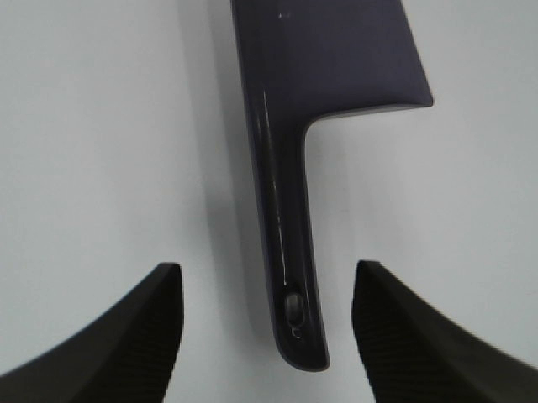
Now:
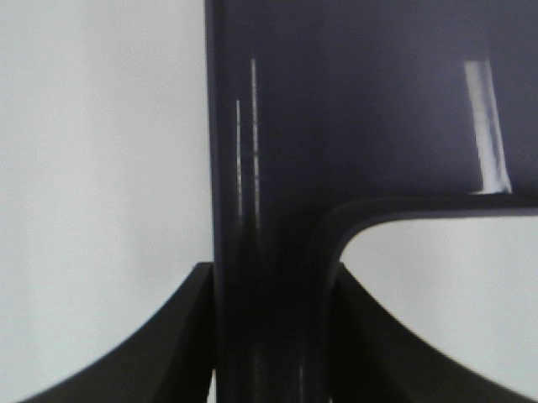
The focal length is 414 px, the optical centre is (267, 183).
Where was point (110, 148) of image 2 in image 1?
[111, 49]
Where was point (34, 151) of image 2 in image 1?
[41, 59]
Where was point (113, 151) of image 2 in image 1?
[114, 52]
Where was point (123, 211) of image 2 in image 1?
[131, 106]
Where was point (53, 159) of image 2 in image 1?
[60, 65]
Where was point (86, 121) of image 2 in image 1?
[84, 26]
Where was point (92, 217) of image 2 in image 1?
[105, 115]
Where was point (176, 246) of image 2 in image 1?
[185, 133]
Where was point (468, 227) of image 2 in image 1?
[443, 87]
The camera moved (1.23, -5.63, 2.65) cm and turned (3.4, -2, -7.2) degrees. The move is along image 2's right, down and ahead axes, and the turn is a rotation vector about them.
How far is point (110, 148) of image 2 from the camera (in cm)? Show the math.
In image 1: (111, 49)
Lens distortion: small
With the camera's turn undone = (111, 49) rotated by (-3.4, 2, 7.2) degrees = (146, 60)
Shift in y = 60 - 148 = -88 px
Pixels from centre = 60 - 183 = -123 px
Depth = (focal length * move down - pixels from centre * move ahead) / shift = (414 * (-5.63) - (-123) * 2.65) / (-88) = (-2330.82 - (-325.95)) / (-88) = -2004.87 / (-88) = 22.8 cm
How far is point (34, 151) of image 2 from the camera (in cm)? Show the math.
In image 1: (41, 59)
Lens distortion: small
With the camera's turn undone = (41, 59) rotated by (-3.4, 2, 7.2) degrees = (78, 62)
Shift in y = 62 - 151 = -89 px
Pixels from centre = 62 - 183 = -121 px
Depth = (focal length * move down - pixels from centre * move ahead) / shift = (414 * (-5.63) - (-121) * 2.65) / (-89) = (-2330.82 - (-320.65)) / (-89) = -2010.17 / (-89) = 22.6 cm
